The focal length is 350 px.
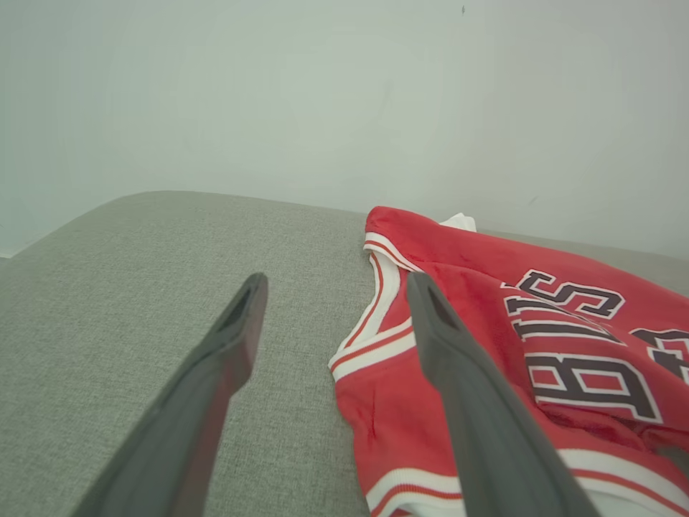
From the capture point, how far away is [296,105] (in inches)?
21.05

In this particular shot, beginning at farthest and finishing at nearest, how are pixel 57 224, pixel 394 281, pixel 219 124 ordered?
pixel 57 224 > pixel 219 124 > pixel 394 281

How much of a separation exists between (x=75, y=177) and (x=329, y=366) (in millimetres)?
656

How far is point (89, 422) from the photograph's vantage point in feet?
0.56

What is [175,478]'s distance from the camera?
55mm

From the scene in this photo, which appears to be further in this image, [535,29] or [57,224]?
[57,224]

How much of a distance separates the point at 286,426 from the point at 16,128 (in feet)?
2.41

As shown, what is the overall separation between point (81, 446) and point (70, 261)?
194 millimetres

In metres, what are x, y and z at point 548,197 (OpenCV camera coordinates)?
(0.336, -0.101, 0.576)

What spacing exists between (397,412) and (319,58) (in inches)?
19.68

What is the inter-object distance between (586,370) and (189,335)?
0.756ft

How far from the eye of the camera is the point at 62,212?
0.63 meters

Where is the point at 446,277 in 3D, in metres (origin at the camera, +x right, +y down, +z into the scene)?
(0.076, 0.015, 0.261)

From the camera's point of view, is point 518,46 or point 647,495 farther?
point 518,46

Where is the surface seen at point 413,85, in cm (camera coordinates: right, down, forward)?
(10.0, -25.3, 51.5)

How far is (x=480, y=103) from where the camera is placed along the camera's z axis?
0.52 meters

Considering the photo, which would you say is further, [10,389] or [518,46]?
[518,46]

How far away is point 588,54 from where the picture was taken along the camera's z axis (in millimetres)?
482

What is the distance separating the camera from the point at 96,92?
53.4 cm

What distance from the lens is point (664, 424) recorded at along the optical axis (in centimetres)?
15.2

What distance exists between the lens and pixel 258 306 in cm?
9.6

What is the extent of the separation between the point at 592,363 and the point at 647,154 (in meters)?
0.55

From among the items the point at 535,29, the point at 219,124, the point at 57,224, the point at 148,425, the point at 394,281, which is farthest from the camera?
the point at 57,224
